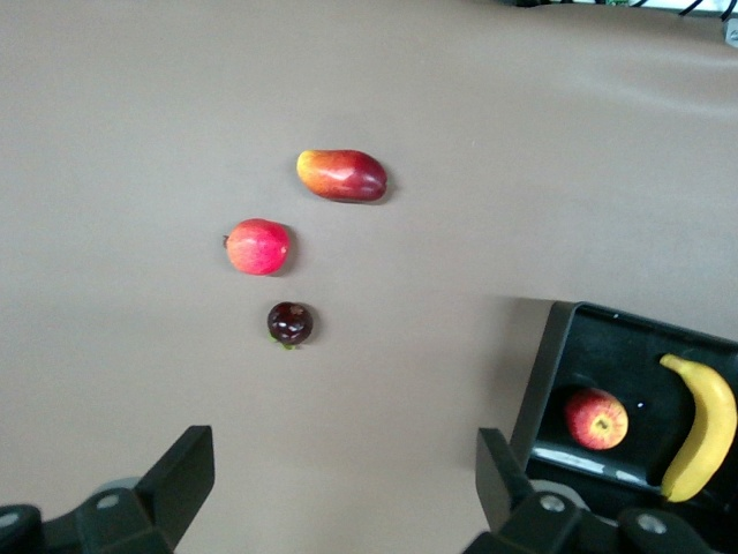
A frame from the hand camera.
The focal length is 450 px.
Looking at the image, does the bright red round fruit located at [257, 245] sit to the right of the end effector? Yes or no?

no

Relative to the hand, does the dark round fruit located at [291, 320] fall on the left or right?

left

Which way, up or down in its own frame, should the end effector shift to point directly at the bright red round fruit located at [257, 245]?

up

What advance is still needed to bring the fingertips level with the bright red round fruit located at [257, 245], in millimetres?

411

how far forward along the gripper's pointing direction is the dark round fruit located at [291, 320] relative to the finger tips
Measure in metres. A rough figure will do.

0.42

